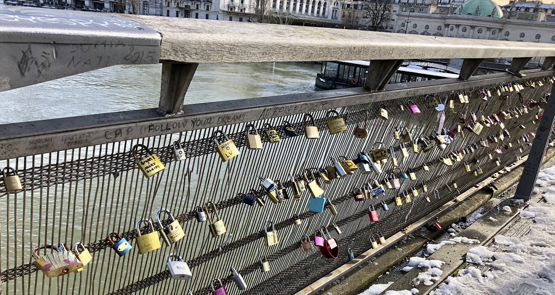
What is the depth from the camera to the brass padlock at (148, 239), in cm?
209.4
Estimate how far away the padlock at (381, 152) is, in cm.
358.6
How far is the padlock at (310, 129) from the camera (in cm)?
270.7
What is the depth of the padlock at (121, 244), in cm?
202.7
